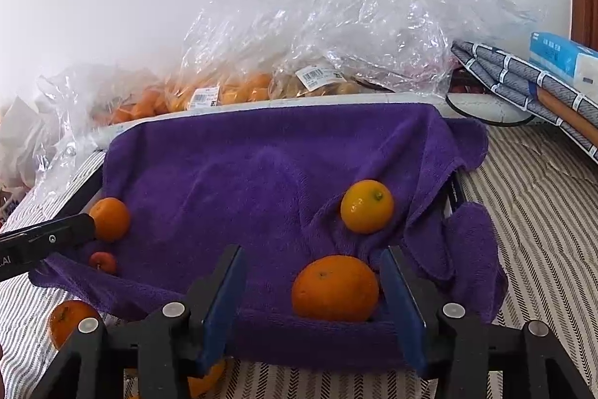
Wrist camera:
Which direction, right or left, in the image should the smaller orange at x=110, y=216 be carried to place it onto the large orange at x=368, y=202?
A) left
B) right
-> B
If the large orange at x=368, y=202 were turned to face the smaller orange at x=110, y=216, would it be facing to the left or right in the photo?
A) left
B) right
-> A
